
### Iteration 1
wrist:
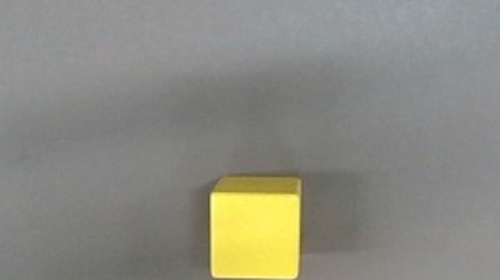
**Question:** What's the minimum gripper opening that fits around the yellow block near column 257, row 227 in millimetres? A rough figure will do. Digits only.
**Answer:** 50


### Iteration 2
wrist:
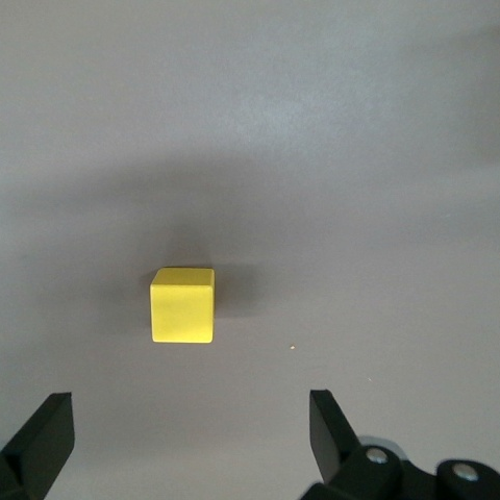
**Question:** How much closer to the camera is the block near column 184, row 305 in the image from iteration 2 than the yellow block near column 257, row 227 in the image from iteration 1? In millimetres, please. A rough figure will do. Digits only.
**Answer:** 91

